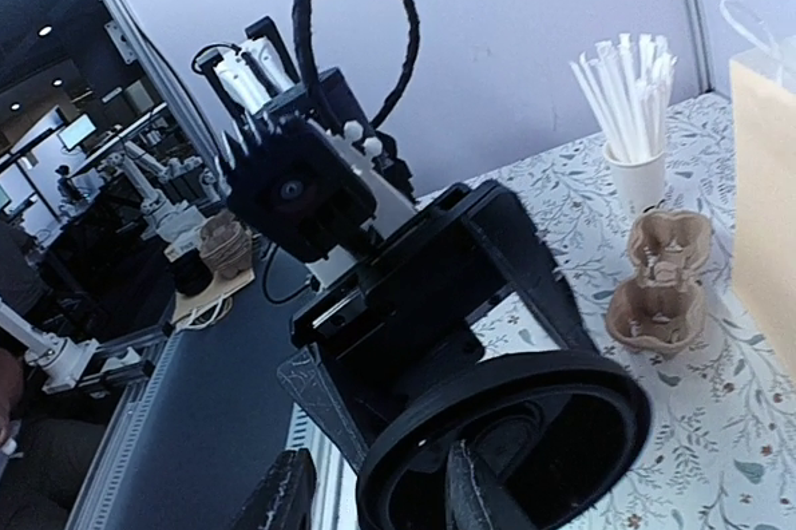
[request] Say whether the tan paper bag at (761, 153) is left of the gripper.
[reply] No.
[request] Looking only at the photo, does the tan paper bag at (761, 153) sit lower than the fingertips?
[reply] No.
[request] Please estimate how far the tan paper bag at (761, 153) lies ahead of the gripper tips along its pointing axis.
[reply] Roughly 21.2 centimeters ahead of the tips.
